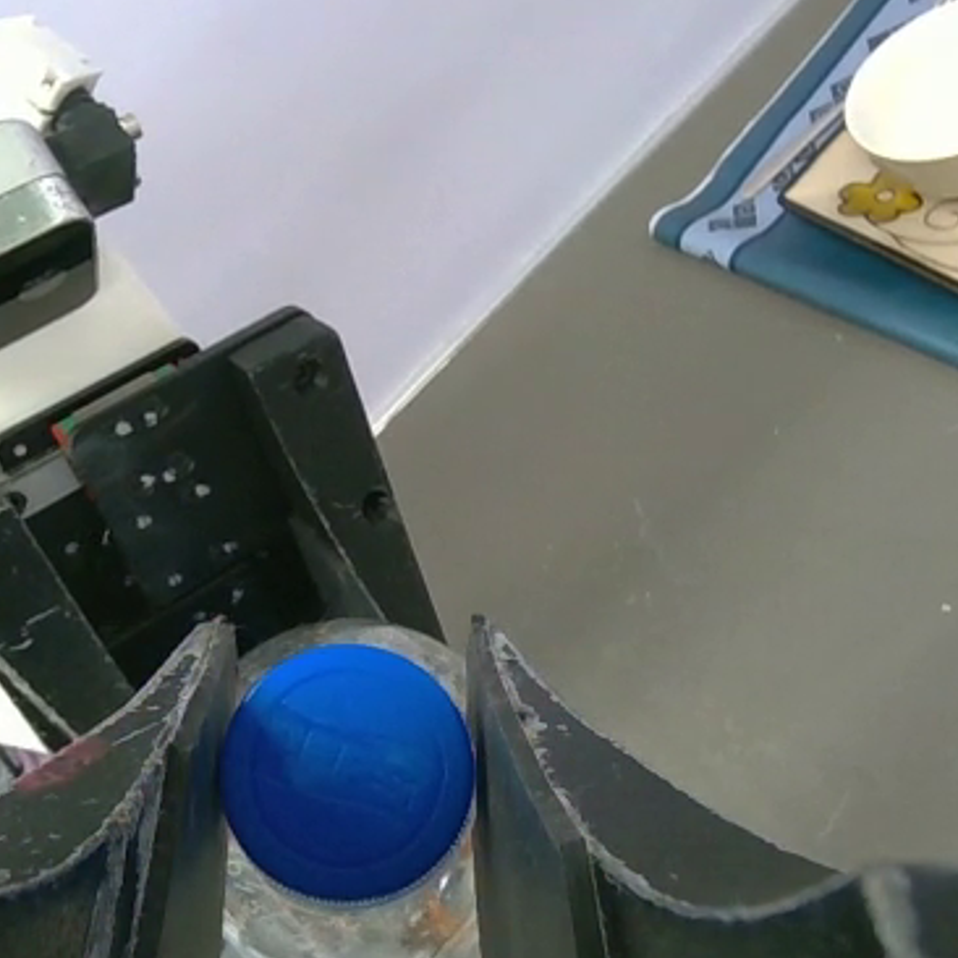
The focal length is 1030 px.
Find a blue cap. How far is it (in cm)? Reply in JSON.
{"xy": [349, 757], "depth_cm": 11.8}
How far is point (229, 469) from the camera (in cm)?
22.0
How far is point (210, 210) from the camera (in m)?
0.729
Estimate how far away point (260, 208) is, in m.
0.743
